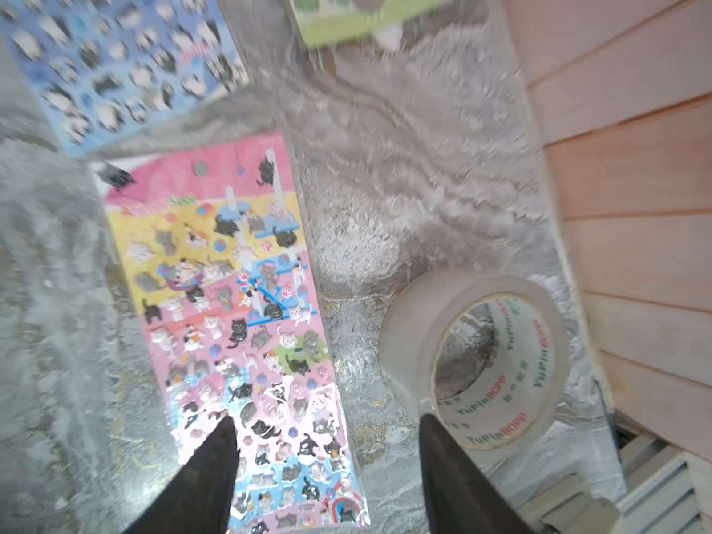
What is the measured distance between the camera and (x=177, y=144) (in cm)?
14.9

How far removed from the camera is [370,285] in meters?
0.19

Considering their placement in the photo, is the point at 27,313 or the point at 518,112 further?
the point at 518,112

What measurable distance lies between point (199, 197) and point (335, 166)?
0.08 meters

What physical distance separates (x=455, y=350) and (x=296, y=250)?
12.7 centimetres

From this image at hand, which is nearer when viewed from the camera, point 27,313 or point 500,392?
point 27,313

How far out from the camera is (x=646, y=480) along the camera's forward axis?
285 millimetres

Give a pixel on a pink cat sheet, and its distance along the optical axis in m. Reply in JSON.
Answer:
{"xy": [244, 324], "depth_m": 0.169}

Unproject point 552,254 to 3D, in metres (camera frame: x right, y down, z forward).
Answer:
(0.141, -0.009, 0.230)

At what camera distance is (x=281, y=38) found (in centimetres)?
15.9

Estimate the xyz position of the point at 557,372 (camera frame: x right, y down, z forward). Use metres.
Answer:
(0.112, 0.055, 0.178)

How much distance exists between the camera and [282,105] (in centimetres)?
16.3

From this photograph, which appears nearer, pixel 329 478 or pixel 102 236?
pixel 102 236

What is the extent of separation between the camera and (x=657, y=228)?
0.727 feet

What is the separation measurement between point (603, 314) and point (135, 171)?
36.9 centimetres

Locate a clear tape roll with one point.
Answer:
(489, 360)

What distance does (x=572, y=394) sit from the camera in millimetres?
251

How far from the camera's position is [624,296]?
26.2 cm

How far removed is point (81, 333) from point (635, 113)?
0.35m
